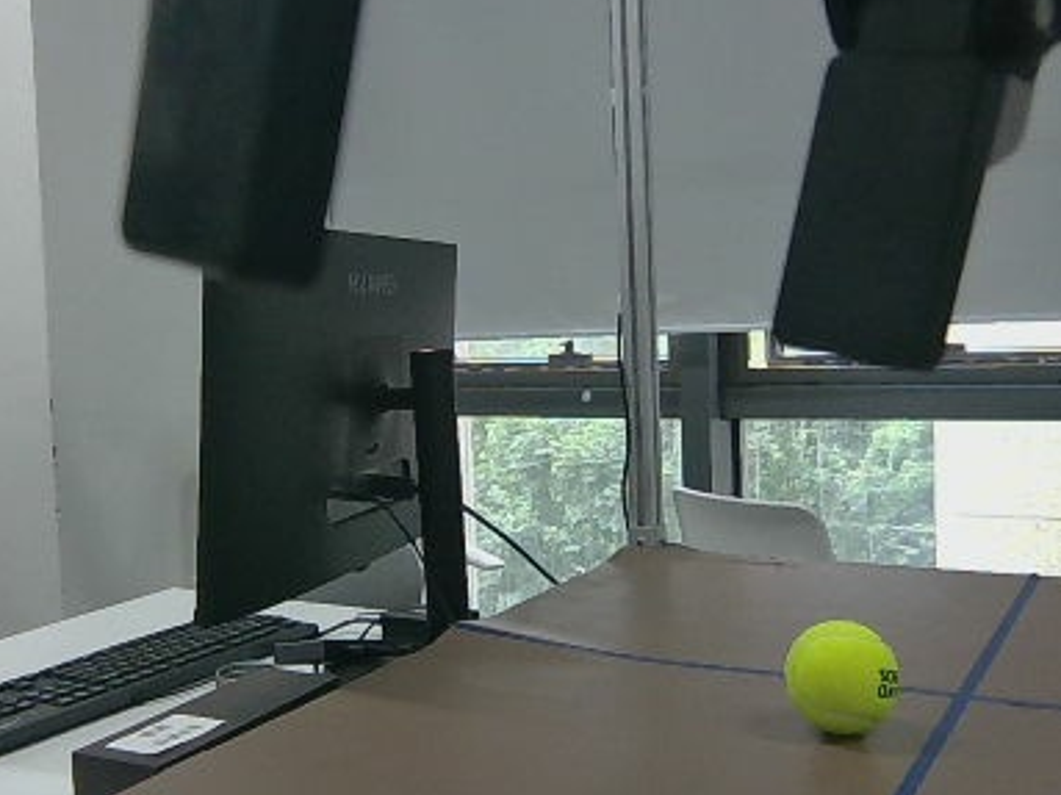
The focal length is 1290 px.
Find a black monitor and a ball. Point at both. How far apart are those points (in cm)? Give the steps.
Black monitor: pixel (328, 378), depth: about 114.3 cm
Ball: pixel (843, 688), depth: about 77.4 cm
Gap in the image plane: about 39.6 cm
Depth gap = 114.3 - 77.4 = 36.9 cm
Straight-line distance = sqrt(gap in the image plane^2 + depth gap^2) = sqrt(39.6^2 + 36.9^2) = 54.1 cm
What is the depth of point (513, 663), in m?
0.97
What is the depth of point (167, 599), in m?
1.68
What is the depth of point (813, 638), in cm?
80.0
